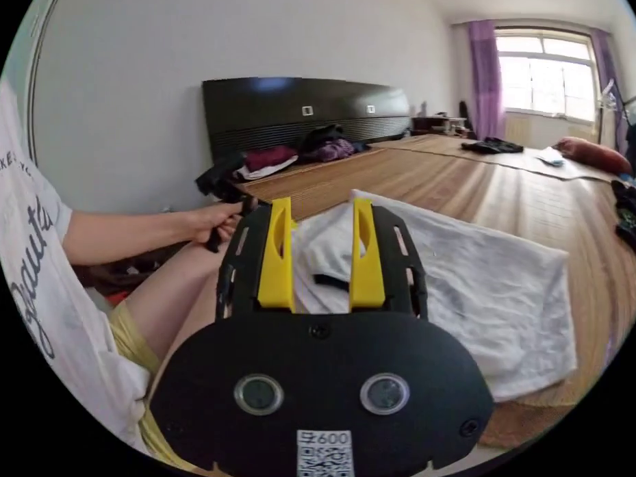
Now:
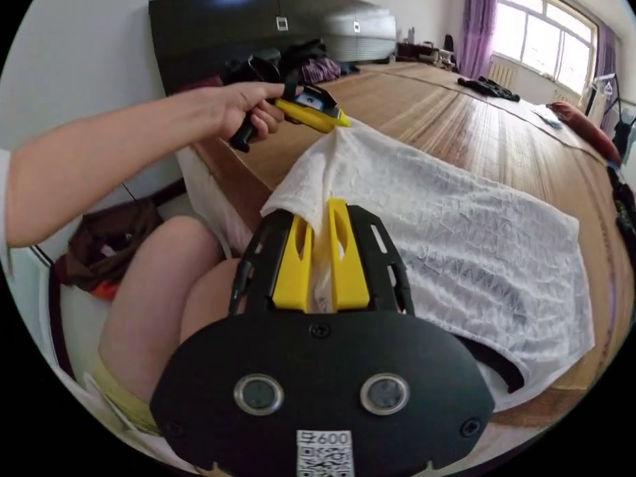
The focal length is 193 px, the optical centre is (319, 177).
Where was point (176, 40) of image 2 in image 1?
[221, 118]
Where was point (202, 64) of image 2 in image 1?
[241, 140]
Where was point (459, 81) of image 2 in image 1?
[462, 146]
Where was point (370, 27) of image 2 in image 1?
[384, 107]
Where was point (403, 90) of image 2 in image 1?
[406, 161]
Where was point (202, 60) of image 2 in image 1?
[241, 137]
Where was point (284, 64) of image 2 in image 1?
[306, 146]
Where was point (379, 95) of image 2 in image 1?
[382, 167]
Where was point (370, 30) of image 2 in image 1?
[384, 110]
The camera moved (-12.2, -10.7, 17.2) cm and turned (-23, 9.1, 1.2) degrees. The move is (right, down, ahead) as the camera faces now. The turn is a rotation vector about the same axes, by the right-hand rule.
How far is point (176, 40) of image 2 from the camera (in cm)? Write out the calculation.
Match in image 1: (221, 118)
Lens distortion: too large to triangulate
Depth by eye: about 93.2 cm
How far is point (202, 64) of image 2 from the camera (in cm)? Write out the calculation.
Match in image 1: (241, 140)
Lens distortion: too large to triangulate
Depth by eye: about 115.3 cm
